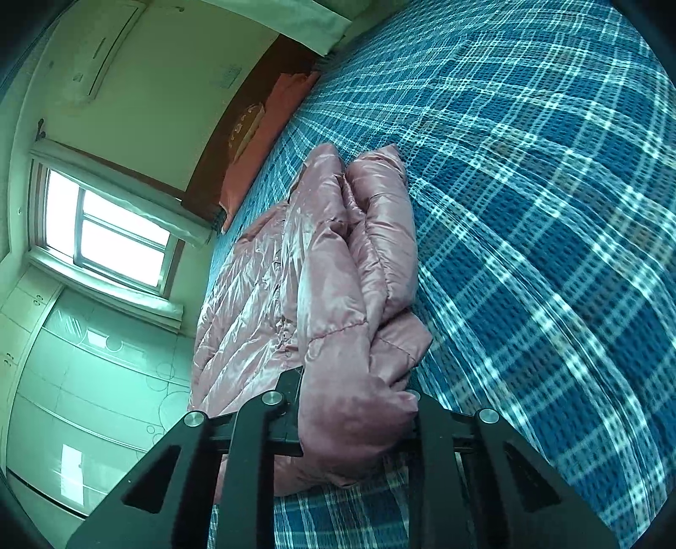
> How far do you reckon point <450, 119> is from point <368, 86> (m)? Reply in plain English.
Going straight from point <450, 119> to point <368, 86> covers 0.277 metres.
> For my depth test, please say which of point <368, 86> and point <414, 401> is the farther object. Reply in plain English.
Checking point <368, 86> against point <414, 401>, the farther from the camera turns out to be point <368, 86>.
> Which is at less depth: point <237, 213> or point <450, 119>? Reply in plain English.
From the camera's viewpoint, the closer of point <237, 213> and point <450, 119> is point <450, 119>.
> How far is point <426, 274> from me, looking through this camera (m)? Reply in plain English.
Measured from the camera, point <426, 274> is 0.147 metres away.
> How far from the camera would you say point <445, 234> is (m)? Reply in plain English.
The camera is separated from point <445, 234> by 0.145 metres.
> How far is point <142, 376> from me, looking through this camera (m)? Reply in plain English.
The photo places point <142, 376> at a depth of 1.683 metres.
